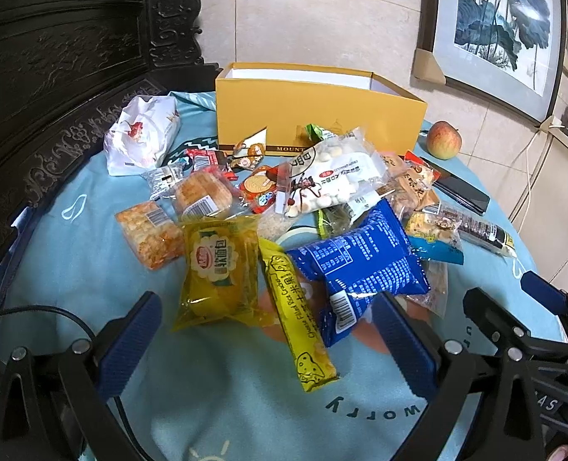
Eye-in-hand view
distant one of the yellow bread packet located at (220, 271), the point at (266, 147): the point at (266, 147)
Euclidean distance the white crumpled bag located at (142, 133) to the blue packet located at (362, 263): 34.5 centimetres
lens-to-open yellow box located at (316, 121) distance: 34.1 centimetres
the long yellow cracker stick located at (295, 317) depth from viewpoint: 17.6 centimetres
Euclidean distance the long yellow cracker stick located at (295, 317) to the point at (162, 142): 32.0 centimetres
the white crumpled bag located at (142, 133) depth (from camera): 32.2 centimetres
